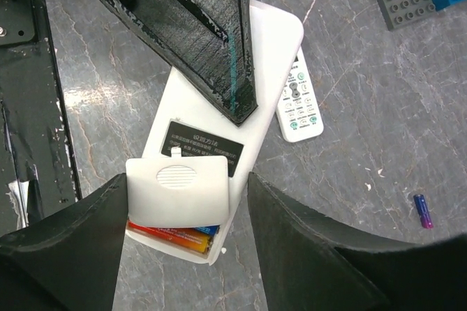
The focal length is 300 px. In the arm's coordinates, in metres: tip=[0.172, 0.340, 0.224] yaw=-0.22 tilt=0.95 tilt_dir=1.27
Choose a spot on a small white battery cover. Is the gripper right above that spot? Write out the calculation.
Small white battery cover: pixel (176, 185)
Where the gripper would land: (188, 179)
Gap right in the image ≈ -0.007 m
Gap up in the image ≈ -0.003 m
Image right, in the arm's axes = (cos(yaw), sin(yaw)) = (cos(-0.22), sin(-0.22)) = (0.976, -0.218)
Image up, in the arm's axes = (-sin(yaw), cos(yaw)) = (0.218, 0.976)
Move = gap right × image right + gap up × image up = -0.007 × (0.976, -0.218) + (-0.003) × (0.218, 0.976) = (-0.007, -0.001) m
Goal = tip + move = (0.172, 0.340) + (-0.007, -0.001) = (0.165, 0.339) m
Length of the move = √((-0.007)² + (-0.001)²) = 0.007 m
Lined up (within 0.02 m)? 0.007 < 0.02, so yes
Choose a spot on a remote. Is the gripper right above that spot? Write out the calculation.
Remote: pixel (298, 111)
Where the gripper would land: (188, 179)
Gap right in the image ≈ 0.150 m
Gap up in the image ≈ 0.067 m
Image right, in the arm's axes = (cos(yaw), sin(yaw)) = (cos(-0.22), sin(-0.22)) = (0.976, -0.218)
Image up, in the arm's axes = (-sin(yaw), cos(yaw)) = (0.218, 0.976)
Move = gap right × image right + gap up × image up = 0.150 × (0.976, -0.218) + 0.067 × (0.218, 0.976) = (0.161, 0.033) m
Goal = tip + move = (0.172, 0.340) + (0.161, 0.033) = (0.333, 0.373) m
Length of the move = √(0.161² + 0.033²) = 0.164 m
Lined up (within 0.02 m)? 0.164 ≥ 0.02, so no
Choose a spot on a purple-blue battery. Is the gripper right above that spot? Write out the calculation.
Purple-blue battery: pixel (419, 199)
Where the gripper would land: (188, 179)
Gap right in the image ≈ 0.321 m
Gap up in the image ≈ -0.040 m
Image right, in the arm's axes = (cos(yaw), sin(yaw)) = (cos(-0.22), sin(-0.22)) = (0.976, -0.218)
Image up, in the arm's axes = (-sin(yaw), cos(yaw)) = (0.218, 0.976)
Move = gap right × image right + gap up × image up = 0.321 × (0.976, -0.218) + (-0.040) × (0.218, 0.976) = (0.305, -0.109) m
Goal = tip + move = (0.172, 0.340) + (0.305, -0.109) = (0.477, 0.231) m
Length of the move = √(0.305² + (-0.109)²) = 0.324 m
Lined up (within 0.02 m)? 0.324 ≥ 0.02, so no
